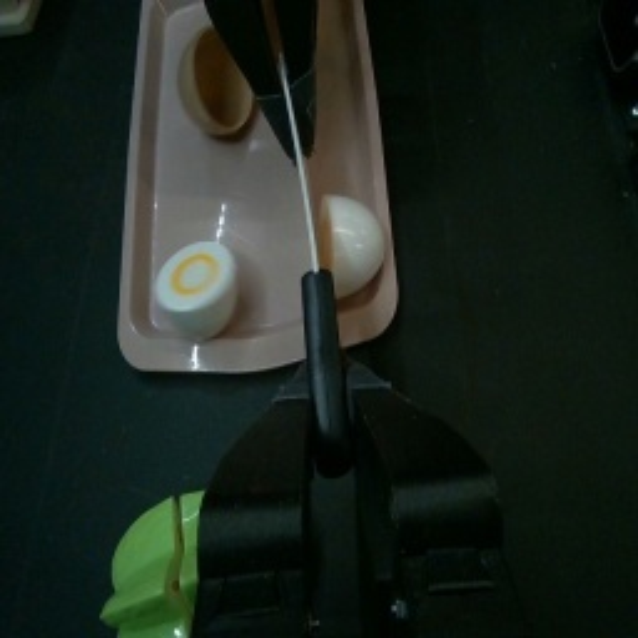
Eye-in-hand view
Say whether the point at <571, 155> sits closer to the lens than the point at <350, 240> does. Return a boolean.
False
Say whether the point at <76, 504> sits closer to the lens than the point at <180, 596> does. Return a boolean.
False
Say whether the point at <524, 58> sits closer to the lens than the point at <105, 409> does. Return a boolean.
False
Quick one: depth of the point at <38, 297>?
22.4cm.
How far is the point at <38, 297> from the point at <76, 504>?
9.6cm.
What is the Euclidean distance between the point at <350, 240> and the point at <105, 409>?
14.0cm.
